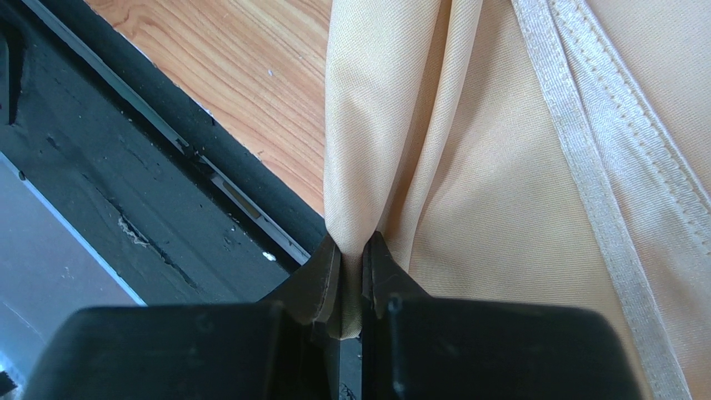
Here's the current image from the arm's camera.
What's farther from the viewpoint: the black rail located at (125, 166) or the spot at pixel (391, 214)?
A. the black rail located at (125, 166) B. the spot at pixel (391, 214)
A. the black rail located at (125, 166)

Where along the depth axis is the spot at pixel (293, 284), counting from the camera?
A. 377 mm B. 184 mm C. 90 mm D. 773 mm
C. 90 mm

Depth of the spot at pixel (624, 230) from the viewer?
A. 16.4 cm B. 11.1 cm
B. 11.1 cm

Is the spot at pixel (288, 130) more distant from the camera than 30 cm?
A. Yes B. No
B. No

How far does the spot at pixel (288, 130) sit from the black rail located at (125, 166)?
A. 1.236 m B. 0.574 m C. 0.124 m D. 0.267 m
C. 0.124 m

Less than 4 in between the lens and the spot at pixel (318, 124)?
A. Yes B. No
B. No

